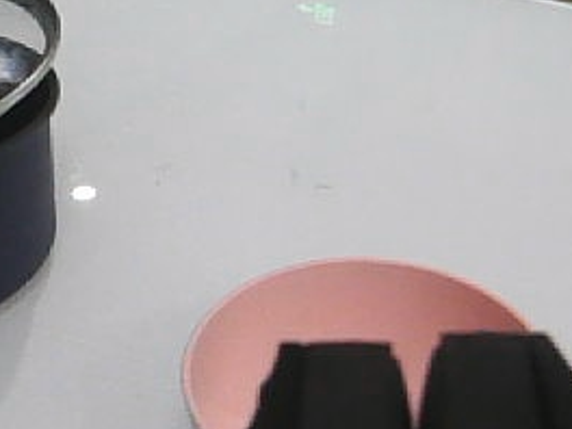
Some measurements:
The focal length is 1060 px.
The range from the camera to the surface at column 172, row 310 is 0.511 metres.
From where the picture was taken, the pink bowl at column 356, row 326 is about 0.445 metres away.
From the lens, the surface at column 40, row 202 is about 0.511 metres away.
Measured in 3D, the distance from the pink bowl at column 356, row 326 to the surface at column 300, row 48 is 0.381 metres.
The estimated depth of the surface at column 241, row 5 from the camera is 0.859 metres.
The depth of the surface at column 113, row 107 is 0.690 metres.
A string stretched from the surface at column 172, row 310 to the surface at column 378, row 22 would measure 0.404 metres.
